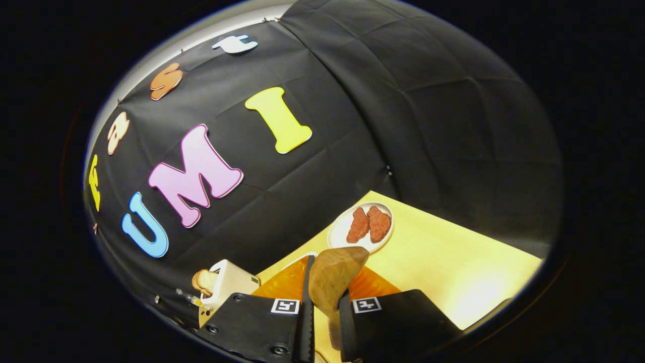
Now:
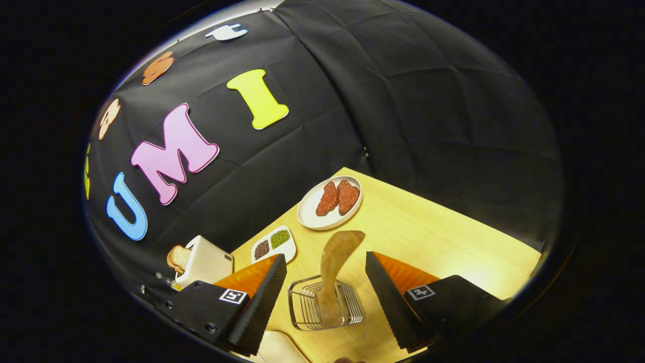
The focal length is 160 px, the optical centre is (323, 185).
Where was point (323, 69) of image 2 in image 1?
[341, 86]
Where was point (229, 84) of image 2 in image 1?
[247, 104]
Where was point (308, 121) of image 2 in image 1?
[331, 143]
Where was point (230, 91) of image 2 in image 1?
[249, 111]
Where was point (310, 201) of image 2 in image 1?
[339, 228]
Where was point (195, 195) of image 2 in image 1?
[219, 220]
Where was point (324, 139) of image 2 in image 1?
[348, 160]
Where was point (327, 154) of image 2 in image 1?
[352, 175]
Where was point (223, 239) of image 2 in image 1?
[249, 262]
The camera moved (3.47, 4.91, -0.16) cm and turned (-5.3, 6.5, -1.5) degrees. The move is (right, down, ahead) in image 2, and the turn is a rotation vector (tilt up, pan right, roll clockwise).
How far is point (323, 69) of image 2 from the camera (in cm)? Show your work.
Same point in image 1: (341, 86)
Lens distortion: too large to triangulate
Depth by eye ~ 61.6 cm
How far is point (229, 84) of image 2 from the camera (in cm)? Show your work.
Same point in image 1: (247, 104)
Lens distortion: too large to triangulate
Depth by eye ~ 43.0 cm
